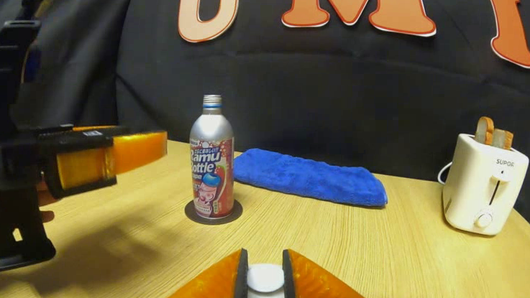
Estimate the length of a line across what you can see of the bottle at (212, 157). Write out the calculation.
Actual size ≈ 5.9 cm
Opposite edges: (191, 157), (233, 157)
Size in the image = 233 − 191 = 42 px
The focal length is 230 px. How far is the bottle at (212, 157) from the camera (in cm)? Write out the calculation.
Distance from the camera = focal length × actual size / size in the image = 230 × 5.9 / 42 = 32.3 cm
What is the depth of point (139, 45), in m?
0.729
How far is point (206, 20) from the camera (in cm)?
57.3
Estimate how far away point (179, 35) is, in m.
0.635
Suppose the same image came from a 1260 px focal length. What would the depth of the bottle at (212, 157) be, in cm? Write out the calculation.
Distance from the camera = focal length × actual size / size in the image = 1260 × 5.9 / 42 = 177.0 cm
